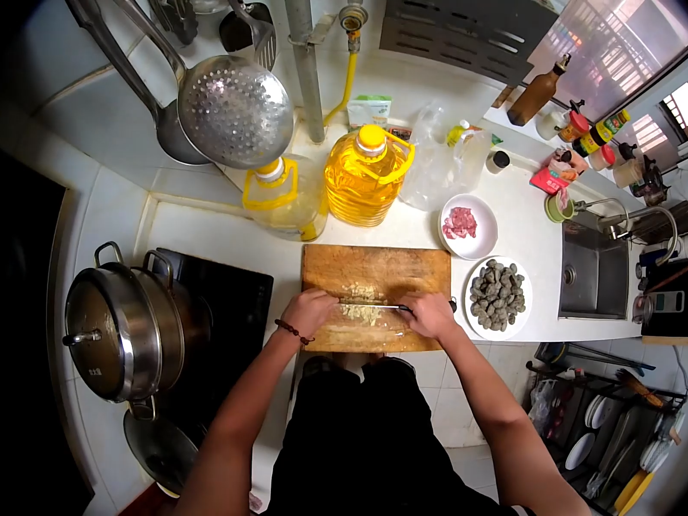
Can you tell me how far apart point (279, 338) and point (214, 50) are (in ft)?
1.643

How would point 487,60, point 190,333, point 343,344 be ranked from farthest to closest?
point 343,344
point 190,333
point 487,60

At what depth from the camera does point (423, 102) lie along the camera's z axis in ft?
1.929

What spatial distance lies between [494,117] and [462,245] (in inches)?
15.40

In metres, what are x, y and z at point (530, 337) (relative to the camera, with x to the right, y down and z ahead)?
(0.582, 0.256, 0.654)

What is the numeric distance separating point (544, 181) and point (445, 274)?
0.507 meters

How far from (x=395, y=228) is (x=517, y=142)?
1.805ft

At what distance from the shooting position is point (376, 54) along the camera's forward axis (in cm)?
46.3

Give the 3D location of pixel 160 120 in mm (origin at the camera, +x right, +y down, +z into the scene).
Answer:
(-214, -155, 218)

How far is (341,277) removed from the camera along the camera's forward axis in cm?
66.8

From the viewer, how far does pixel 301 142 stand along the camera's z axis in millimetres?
735

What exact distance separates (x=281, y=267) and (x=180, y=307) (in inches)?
11.66

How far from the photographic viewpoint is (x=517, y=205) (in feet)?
2.328

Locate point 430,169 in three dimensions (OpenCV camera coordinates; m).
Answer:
(0.211, -0.219, 0.601)

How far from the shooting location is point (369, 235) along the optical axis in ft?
2.295

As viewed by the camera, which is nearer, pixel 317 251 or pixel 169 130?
pixel 169 130

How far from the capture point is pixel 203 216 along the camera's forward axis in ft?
2.309

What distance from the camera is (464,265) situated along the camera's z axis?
27.59 inches

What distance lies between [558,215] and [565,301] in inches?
21.13

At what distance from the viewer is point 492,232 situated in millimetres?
637

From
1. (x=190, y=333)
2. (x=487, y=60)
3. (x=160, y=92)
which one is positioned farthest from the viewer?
(x=190, y=333)

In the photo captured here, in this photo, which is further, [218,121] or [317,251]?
[317,251]
